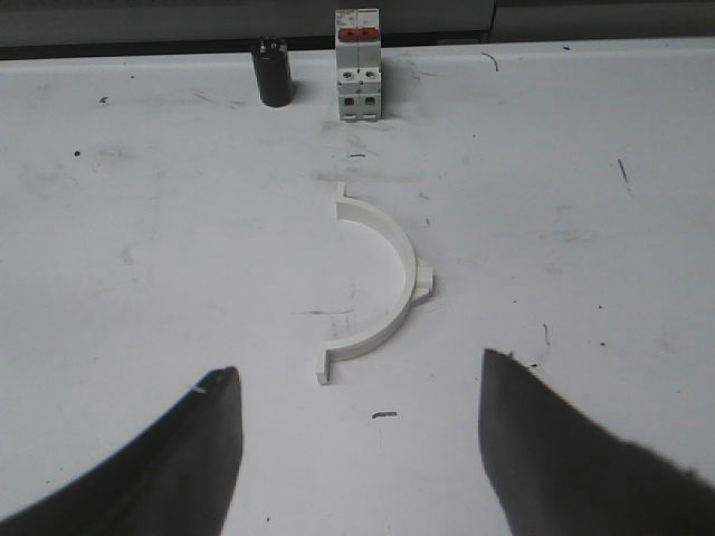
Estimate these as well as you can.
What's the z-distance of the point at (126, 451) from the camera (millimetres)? 82 mm.
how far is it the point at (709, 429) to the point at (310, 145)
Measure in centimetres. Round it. 34 cm.
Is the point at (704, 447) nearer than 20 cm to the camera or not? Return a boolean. False
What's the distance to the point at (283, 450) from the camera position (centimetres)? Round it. 33 cm.
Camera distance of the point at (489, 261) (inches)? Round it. 15 in.
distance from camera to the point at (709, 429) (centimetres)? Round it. 33 cm.
